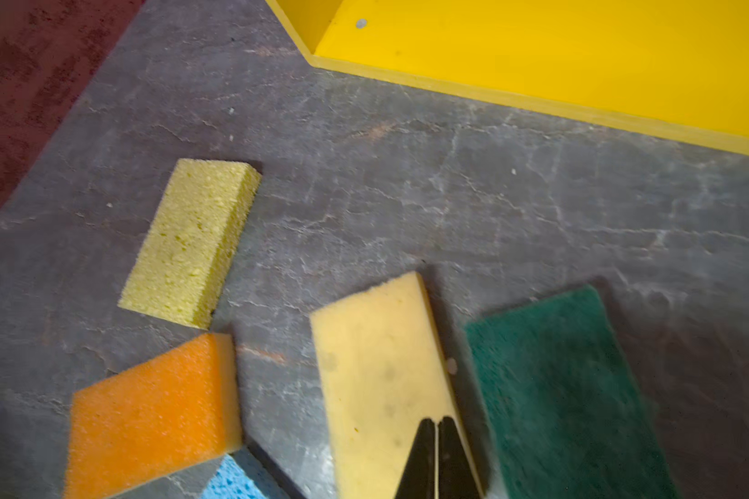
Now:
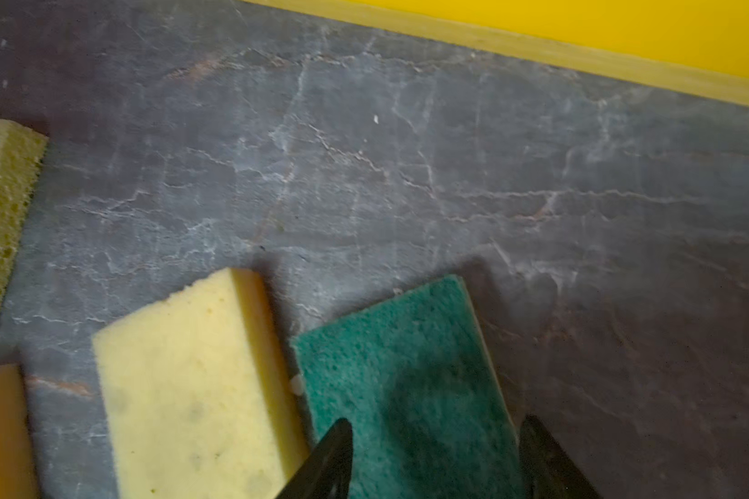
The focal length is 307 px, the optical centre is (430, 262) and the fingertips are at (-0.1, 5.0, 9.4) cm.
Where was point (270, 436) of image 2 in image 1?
[447, 396]
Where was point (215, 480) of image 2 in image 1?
[405, 425]
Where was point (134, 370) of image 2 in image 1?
[341, 340]
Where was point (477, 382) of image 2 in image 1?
[614, 366]
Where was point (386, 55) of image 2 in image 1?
[521, 126]
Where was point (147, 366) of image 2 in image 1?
[351, 337]
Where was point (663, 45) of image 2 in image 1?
out of view
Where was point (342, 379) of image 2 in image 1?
[502, 358]
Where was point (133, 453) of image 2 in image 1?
[340, 400]
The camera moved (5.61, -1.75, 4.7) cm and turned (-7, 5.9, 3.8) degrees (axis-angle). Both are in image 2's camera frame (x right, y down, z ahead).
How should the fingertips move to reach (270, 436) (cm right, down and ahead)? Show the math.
In image 1: (447, 396)
Lens distortion: small
Corrected for the turn = (447, 396) rotated by (7, -5.9, -3.8) degrees = (423, 353)
Shift in x = 423 - 270 = 153 px
Pixels from centre = 423 - 430 = -7 px
Depth = (focal length × move right - pixels from centre × move ahead) / shift = (307 × 5.61 - (-7) × 4.7) / 153 = (1722.27 - (-32.9)) / 153 = 1755.17 / 153 = 11.5 cm
Right of the camera ≈ -6.1 cm
Down from the camera ≈ 6.2 cm
Offset = (right, down, depth) - fingertips = (-6.1, 6.2, 11.5) - (-0.1, 5.0, 9.4) = (-6.0, 1.2, 2.1) cm
Is that point where the fingertips would close? no
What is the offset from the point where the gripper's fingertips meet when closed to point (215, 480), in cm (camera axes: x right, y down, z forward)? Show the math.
In image 1: (405, 425)
Lens distortion: small
Corrected for the turn = (405, 425) rotated by (7, -5.9, -3.8) degrees = (384, 383)
Shift in x = 384 - 215 = 169 px
Pixels from centre = 384 - 430 = -46 px
Depth = (focal length × move right - pixels from centre × move ahead) / shift = (307 × 5.61 - (-46) × 4.7) / 169 = (1722.27 - (-216.2)) / 169 = 1938.47 / 169 = 11.5 cm
Right of the camera ≈ -8.1 cm
Down from the camera ≈ 7.7 cm
Offset = (right, down, depth) - fingertips = (-8.1, 7.7, 11.5) - (-0.1, 5.0, 9.4) = (-8.0, 2.7, 2.1) cm
Is that point where the fingertips would close? no
